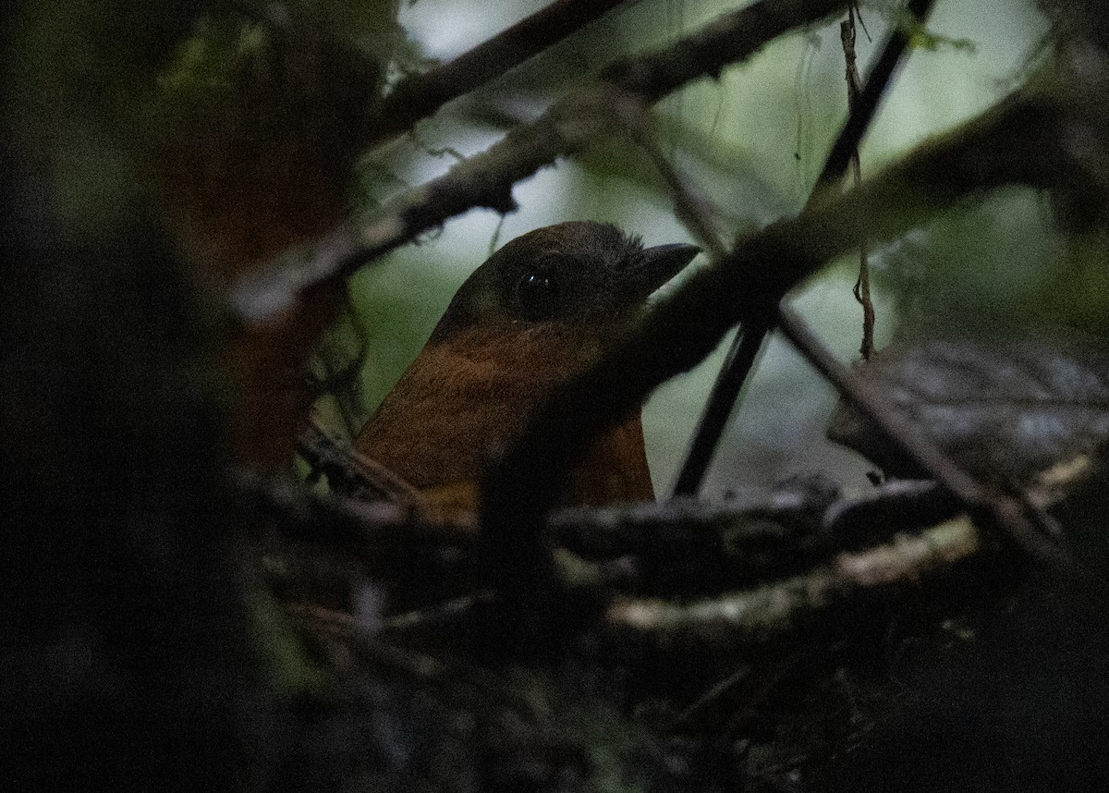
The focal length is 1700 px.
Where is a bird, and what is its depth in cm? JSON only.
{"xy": [523, 364], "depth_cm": 30.2}
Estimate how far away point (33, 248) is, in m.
0.164
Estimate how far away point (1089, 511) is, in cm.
19.2
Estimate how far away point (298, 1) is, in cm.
21.6
